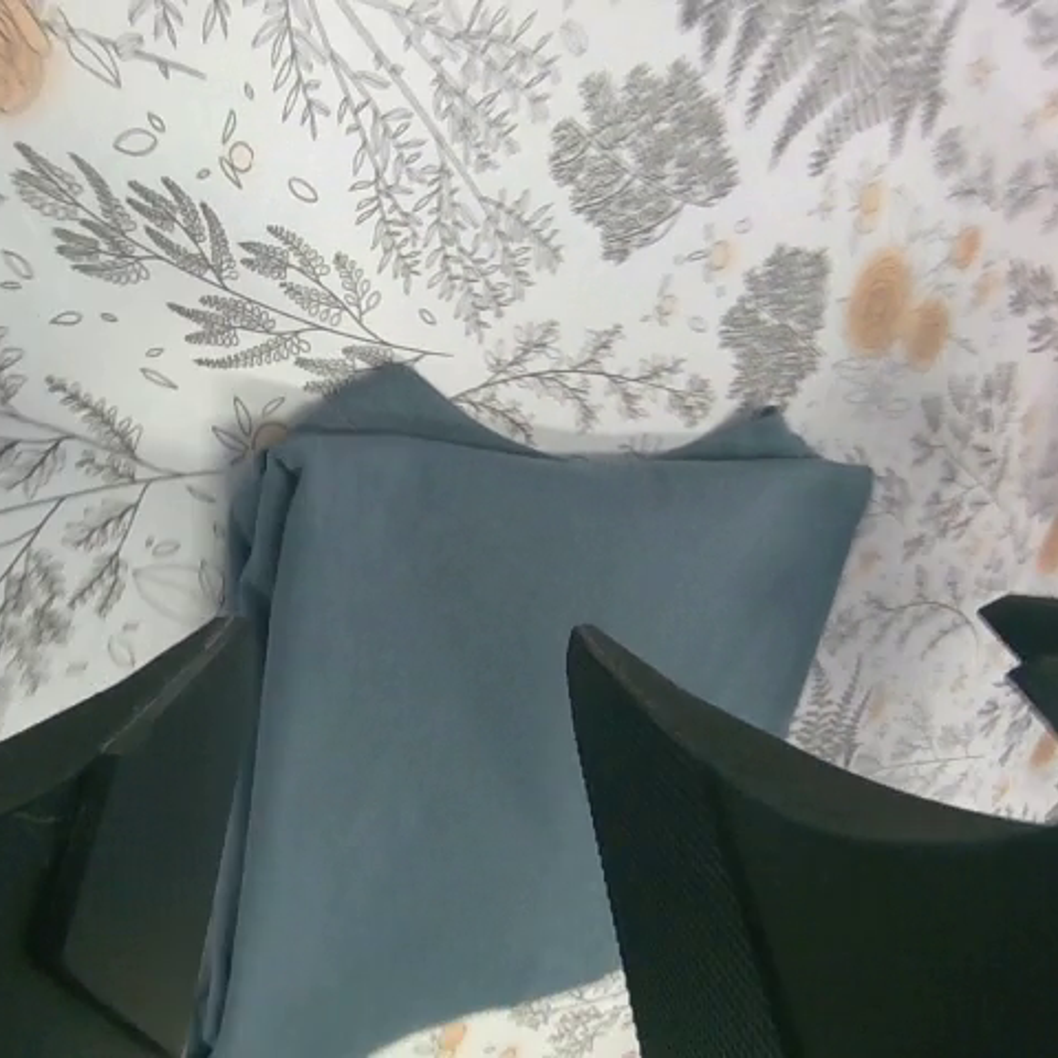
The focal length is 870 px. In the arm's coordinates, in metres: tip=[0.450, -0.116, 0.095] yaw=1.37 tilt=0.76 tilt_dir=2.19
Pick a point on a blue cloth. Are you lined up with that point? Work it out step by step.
Blue cloth: at (415, 882)
Where the gripper would land, going straight down: (216, 507)
Error right in the image ≈ 0.047 m
Error up in the image ≈ -0.124 m
Image right, in the arm's axes = (cos(yaw), sin(yaw)) = (cos(1.37), sin(1.37)) = (0.199, 0.980)
Image up, in the arm's axes = (-sin(yaw), cos(yaw)) = (-0.980, 0.199)
Move = error right × image right + error up × image up = 0.047 × (0.199, 0.980) + (-0.124) × (-0.980, 0.199) = (0.131, 0.021) m
Goal = tip + move = (0.450, -0.116) + (0.131, 0.021) = (0.581, -0.095) m
Length of the move = √(0.131² + 0.021²) = 0.133 m
Lined up (within 0.02 m)? 0.133 ≥ 0.02, so no
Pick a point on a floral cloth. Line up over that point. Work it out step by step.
Floral cloth: at (54, 247)
Where the gripper would land, going straight down: (216, 507)
Error right in the image ≈ -0.031 m
Error up in the image ≈ 0.063 m
Image right, in the arm's axes = (cos(yaw), sin(yaw)) = (cos(1.37), sin(1.37)) = (0.199, 0.980)
Image up, in the arm's axes = (-sin(yaw), cos(yaw)) = (-0.980, 0.199)
Move = error right × image right + error up × image up = -0.031 × (0.199, 0.980) + 0.063 × (-0.980, 0.199) = (-0.068, -0.018) m
Goal = tip + move = (0.450, -0.116) + (-0.068, -0.018) = (0.382, -0.134) m
Length of the move = √((-0.068)² + (-0.018)²) = 0.070 m
Already lined up (within 0.02 m)? 0.070 ≥ 0.02, so no
